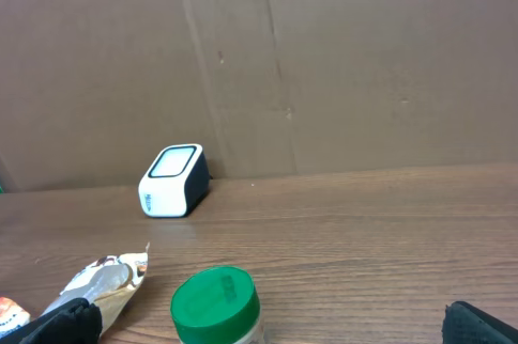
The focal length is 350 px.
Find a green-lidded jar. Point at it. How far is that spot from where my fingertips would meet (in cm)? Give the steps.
Where the fingertips would meet: pixel (277, 318), depth ≈ 9.5 cm
Green-lidded jar: pixel (215, 302), depth ≈ 25.5 cm
Forward = object depth − fingertip depth = 25.5 − 9.5 = 16.0 cm
Right of the fingertips ≈ -4.6 cm
Down from the fingertips ≈ 4.8 cm
Total distance = √(forward² + right² + down²) = √(16.0² + (-4.6)² + 4.8²) = 17.3 cm
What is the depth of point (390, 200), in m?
0.510
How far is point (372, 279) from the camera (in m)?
0.367
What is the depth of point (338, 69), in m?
0.555
